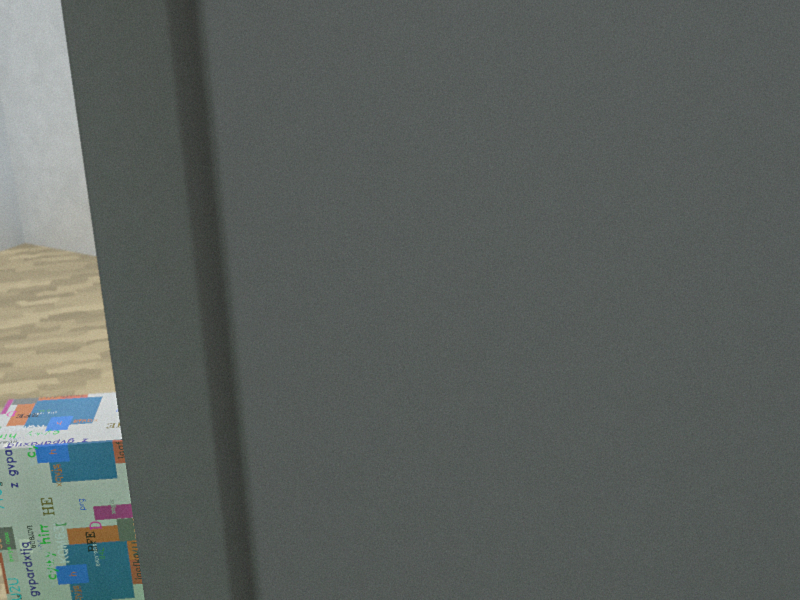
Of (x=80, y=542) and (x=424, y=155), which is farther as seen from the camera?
(x=80, y=542)

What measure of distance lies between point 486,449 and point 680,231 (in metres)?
0.041

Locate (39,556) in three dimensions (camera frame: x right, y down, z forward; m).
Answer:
(-0.207, 0.147, 0.656)

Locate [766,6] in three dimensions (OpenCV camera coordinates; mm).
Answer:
(49, -39, 152)

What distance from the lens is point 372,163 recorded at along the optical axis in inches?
5.54

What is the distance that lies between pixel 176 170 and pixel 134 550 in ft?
1.812

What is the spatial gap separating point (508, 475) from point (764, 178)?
5.5cm

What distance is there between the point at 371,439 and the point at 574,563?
0.041 metres

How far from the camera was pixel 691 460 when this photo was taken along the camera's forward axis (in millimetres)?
173

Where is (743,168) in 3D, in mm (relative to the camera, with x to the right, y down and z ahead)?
(48, -18, 159)

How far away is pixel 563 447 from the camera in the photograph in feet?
0.540

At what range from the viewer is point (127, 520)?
0.652 meters

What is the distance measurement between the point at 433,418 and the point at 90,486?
20.71 inches

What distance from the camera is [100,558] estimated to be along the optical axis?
65.9 cm

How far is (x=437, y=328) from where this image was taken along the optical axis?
15.1cm

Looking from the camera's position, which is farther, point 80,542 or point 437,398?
point 80,542

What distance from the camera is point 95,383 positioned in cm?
340.6

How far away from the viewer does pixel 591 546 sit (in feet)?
0.565

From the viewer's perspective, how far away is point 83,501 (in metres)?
0.645

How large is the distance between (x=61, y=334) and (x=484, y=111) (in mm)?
3818

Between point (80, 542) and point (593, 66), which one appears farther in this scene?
point (80, 542)
